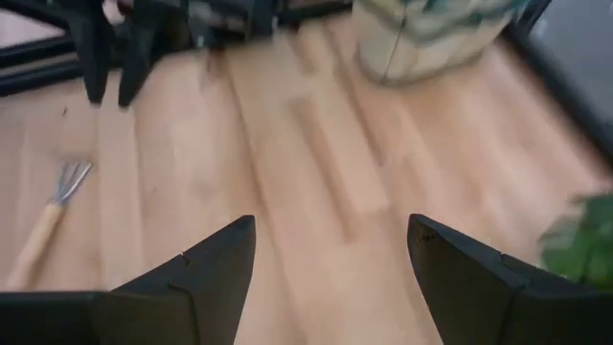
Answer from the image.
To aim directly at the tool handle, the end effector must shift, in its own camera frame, down.
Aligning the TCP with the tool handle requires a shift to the left.
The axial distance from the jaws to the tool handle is 0.183 metres.
